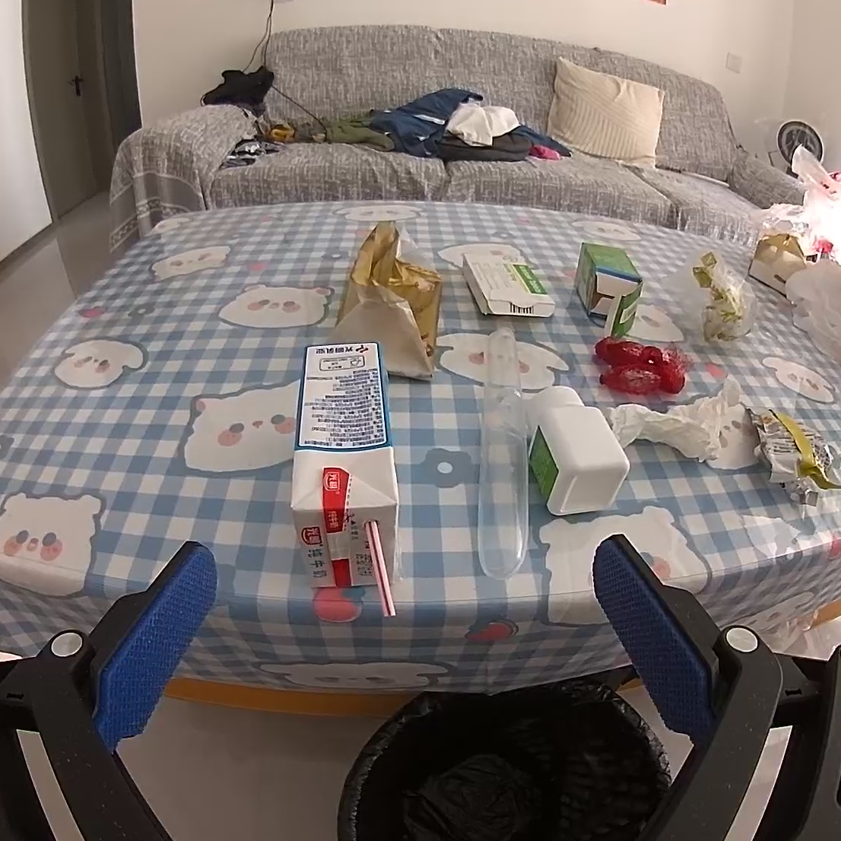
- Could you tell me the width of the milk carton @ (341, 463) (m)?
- 0.041 m
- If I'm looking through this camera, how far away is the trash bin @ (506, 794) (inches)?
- 15.7 in
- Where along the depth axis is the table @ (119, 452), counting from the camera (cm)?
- 26.8 cm
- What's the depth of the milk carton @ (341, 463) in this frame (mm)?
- 185 mm
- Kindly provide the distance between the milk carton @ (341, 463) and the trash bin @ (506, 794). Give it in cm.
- 48.5 cm
